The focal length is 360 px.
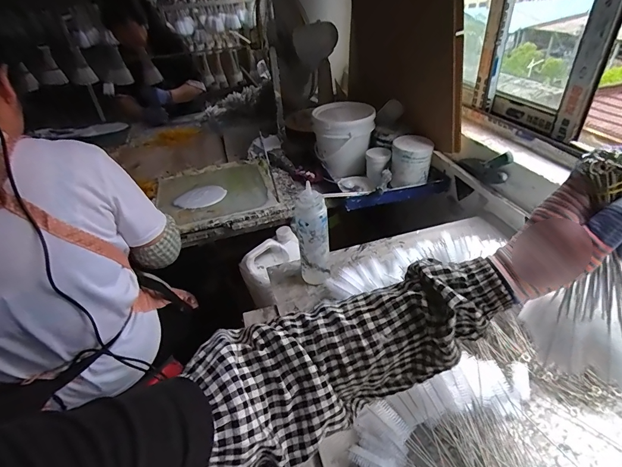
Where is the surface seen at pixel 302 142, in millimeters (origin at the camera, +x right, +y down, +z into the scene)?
(-34, -352, 1387)

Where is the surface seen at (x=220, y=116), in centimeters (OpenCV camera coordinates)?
(-39.0, -50.4, 154.4)

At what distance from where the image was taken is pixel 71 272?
564 mm

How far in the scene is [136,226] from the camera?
2.159 feet

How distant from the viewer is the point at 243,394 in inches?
10.72

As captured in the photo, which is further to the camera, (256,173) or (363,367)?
(256,173)

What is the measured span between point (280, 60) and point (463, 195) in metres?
0.771

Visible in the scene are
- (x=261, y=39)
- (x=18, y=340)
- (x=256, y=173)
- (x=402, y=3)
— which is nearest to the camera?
(x=18, y=340)

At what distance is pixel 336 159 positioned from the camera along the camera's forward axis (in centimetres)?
108.3

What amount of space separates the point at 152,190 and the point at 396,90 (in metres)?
1.035

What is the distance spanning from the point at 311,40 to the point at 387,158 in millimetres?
524

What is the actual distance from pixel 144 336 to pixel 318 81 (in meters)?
1.075

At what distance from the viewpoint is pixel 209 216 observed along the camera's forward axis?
0.980 metres

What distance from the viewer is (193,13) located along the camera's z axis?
2066 millimetres

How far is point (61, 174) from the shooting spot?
1.777 ft

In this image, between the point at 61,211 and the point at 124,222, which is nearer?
the point at 61,211

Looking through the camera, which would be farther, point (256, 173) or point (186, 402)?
point (256, 173)

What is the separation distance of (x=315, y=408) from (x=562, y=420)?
16.50 inches

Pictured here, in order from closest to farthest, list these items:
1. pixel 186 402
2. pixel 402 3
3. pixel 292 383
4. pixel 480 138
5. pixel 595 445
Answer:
pixel 186 402, pixel 292 383, pixel 595 445, pixel 480 138, pixel 402 3

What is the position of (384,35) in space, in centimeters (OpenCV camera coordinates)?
(28.5, -76.9, 139.1)

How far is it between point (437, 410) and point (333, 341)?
239 millimetres

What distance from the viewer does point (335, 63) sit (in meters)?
1.458

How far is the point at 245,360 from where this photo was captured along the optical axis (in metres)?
0.309
